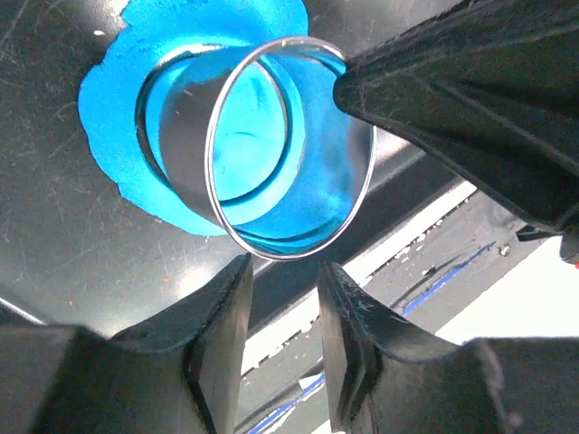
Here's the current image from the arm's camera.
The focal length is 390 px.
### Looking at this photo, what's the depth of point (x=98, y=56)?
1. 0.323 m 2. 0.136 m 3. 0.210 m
2

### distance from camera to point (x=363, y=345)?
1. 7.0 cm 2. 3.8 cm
1

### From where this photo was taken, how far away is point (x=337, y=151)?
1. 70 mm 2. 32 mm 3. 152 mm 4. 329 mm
3

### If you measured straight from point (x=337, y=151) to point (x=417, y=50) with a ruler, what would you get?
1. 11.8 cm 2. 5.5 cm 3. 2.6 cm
2

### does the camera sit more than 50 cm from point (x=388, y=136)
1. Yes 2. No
2

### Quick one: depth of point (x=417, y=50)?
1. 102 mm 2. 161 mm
1

